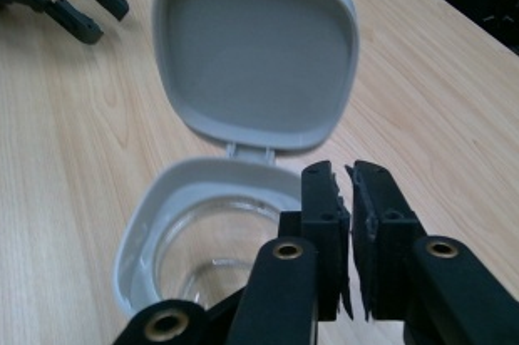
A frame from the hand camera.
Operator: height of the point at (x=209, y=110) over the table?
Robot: About 11.6cm.
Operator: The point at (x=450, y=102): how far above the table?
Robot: About 0.0cm.
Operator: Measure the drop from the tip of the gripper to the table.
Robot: About 14.5cm.
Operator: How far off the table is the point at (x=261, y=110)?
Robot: About 12.1cm.
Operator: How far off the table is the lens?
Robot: About 23.4cm.
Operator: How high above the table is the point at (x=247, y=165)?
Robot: About 10.2cm.
